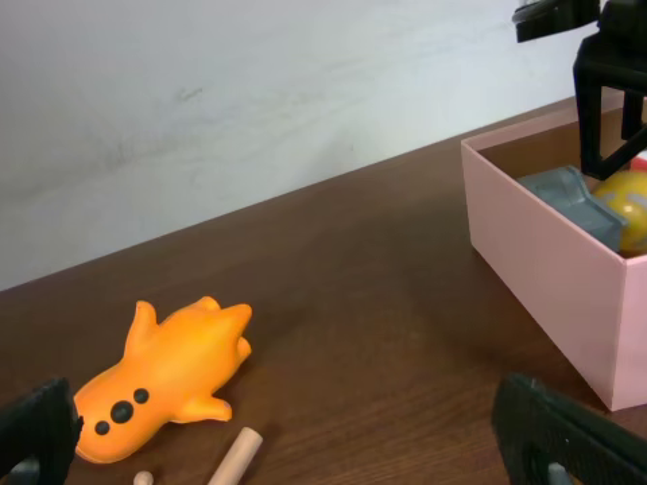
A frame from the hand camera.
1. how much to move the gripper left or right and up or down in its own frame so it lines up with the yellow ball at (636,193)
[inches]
It's 10 inches right and 1 inch down.
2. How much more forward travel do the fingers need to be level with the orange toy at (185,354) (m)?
Roughly 0.17 metres ahead of the tips.
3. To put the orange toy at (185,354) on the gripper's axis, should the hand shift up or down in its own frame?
It's down in the gripper's frame.
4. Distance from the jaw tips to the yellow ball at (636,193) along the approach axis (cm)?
Approximately 22 centimetres.
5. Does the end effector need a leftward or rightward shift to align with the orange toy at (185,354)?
Pretty sure it's left.
